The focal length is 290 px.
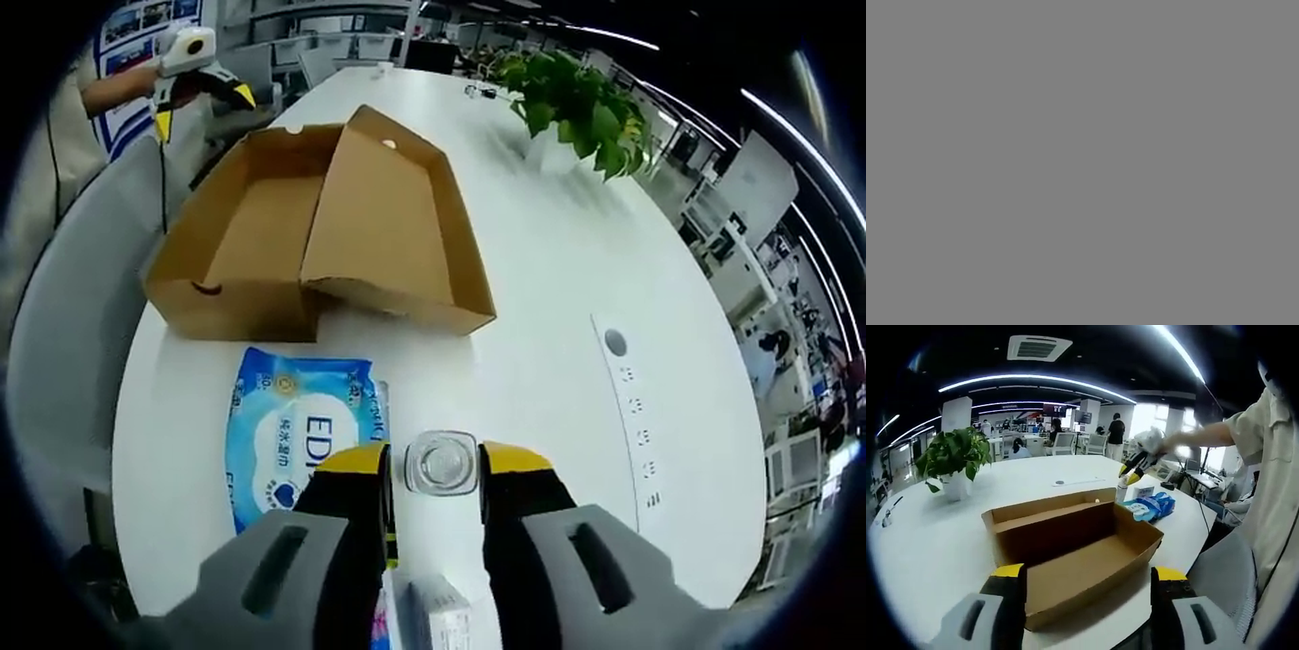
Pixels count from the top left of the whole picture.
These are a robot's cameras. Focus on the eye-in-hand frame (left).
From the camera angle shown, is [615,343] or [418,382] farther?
[615,343]

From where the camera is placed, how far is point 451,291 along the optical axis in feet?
0.946

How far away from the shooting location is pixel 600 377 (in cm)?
28.5

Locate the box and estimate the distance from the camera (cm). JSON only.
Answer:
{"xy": [243, 231], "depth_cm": 29.3}

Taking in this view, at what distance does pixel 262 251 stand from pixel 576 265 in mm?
423

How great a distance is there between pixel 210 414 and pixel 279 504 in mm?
116

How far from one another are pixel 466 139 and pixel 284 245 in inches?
18.97

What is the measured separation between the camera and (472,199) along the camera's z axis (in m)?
0.413

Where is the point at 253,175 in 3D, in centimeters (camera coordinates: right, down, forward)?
(-27.9, -22.3, 33.5)

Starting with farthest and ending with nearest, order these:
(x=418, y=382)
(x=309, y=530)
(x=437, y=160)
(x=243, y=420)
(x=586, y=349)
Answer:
(x=437, y=160)
(x=586, y=349)
(x=418, y=382)
(x=243, y=420)
(x=309, y=530)

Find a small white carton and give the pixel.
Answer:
(440, 609)

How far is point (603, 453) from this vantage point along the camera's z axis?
23.5cm

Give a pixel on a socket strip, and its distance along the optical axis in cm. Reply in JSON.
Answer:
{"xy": [633, 406], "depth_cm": 27.1}

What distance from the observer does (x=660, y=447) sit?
246 mm

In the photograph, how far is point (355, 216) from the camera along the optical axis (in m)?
0.237

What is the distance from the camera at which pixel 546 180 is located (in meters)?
0.520

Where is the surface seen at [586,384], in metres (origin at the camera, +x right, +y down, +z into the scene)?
(0.165, 0.070, 0.276)

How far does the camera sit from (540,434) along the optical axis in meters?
0.238

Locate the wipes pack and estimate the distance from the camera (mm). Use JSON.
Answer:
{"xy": [300, 434], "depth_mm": 168}

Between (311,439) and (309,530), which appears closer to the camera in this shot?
(309,530)

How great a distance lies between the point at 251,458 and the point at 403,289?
180mm
